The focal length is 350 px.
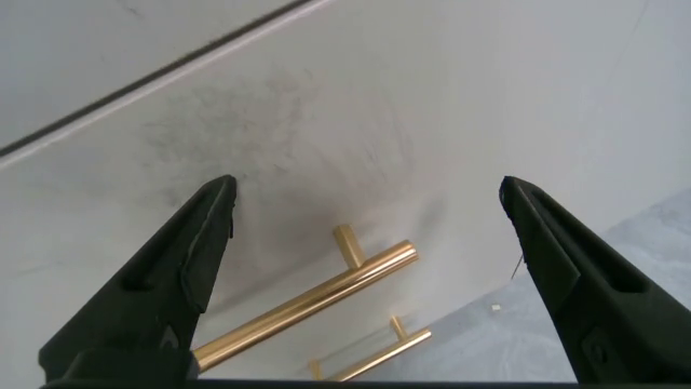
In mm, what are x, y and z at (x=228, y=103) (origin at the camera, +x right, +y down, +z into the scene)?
(-39, -31, 122)

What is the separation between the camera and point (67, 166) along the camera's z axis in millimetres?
114

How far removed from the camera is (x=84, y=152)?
11.3 centimetres

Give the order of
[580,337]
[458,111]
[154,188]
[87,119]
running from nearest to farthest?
[580,337]
[87,119]
[154,188]
[458,111]

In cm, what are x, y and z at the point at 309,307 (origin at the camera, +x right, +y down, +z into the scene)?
(-1.7, 5.6, 17.5)

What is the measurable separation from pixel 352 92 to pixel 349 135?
0.022 meters

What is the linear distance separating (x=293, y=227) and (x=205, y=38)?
101 mm

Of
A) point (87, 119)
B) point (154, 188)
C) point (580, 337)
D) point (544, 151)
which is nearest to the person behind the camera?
point (580, 337)

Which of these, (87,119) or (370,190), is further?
(370,190)

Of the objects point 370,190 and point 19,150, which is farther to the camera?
point 370,190

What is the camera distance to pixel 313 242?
0.651 ft

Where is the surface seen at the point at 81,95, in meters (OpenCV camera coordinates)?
(-0.074, -0.028, 0.100)

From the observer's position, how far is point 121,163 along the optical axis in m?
0.122

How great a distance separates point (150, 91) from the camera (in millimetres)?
108

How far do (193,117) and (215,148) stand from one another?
0.016 metres

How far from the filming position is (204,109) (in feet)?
0.394

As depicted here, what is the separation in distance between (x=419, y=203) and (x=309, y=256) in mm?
75

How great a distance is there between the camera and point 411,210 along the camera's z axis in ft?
0.730

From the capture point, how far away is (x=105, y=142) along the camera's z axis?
11.3cm

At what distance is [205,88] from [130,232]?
0.070 meters

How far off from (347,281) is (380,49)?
10.8 cm

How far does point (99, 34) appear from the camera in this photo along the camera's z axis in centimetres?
9.1

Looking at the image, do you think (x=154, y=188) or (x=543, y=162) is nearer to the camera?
(x=154, y=188)
